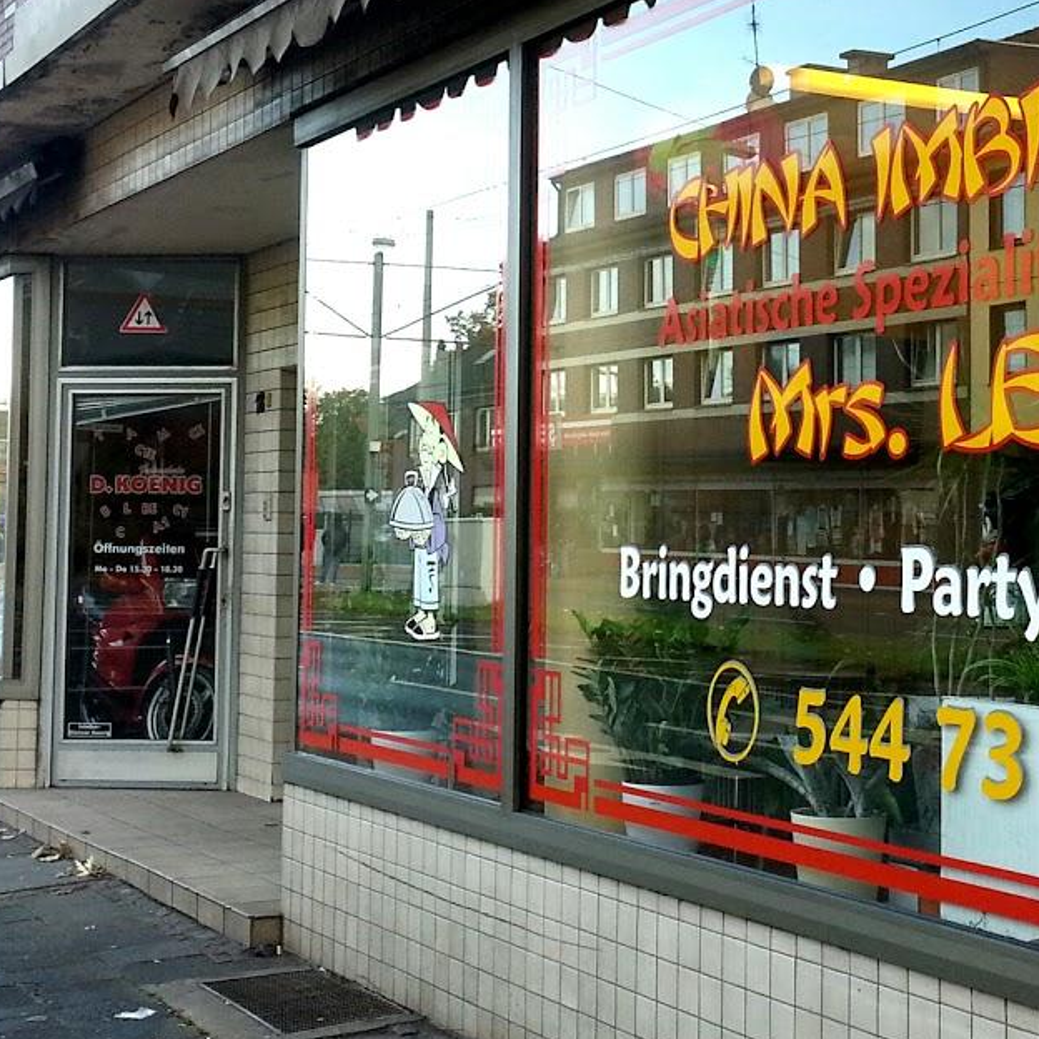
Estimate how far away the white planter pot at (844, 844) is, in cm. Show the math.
Edges: (792, 842), (883, 842)
Actual size ~ 22.7 cm
Size in pixels = 883 - 792 = 91 px
Focal length ~ 1750 px
Distance = focal length * actual size / size in pixels = 1750 * 22.7 / 91 = 436.5 cm
